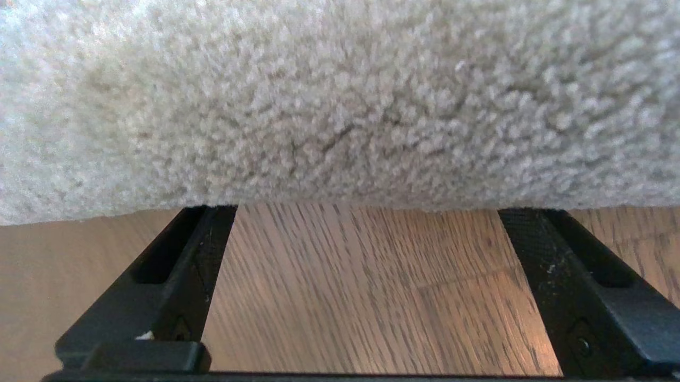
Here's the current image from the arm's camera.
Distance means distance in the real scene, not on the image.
point (329, 363) / point (587, 352) distance	14.0 cm
which farther point (41, 310) or point (169, 277)	point (41, 310)
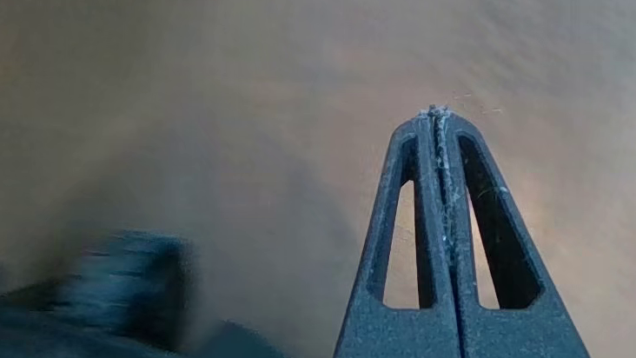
point (251, 308) / point (560, 261) distance	32.5 cm
which farther point (299, 14) or point (311, 295)	point (311, 295)
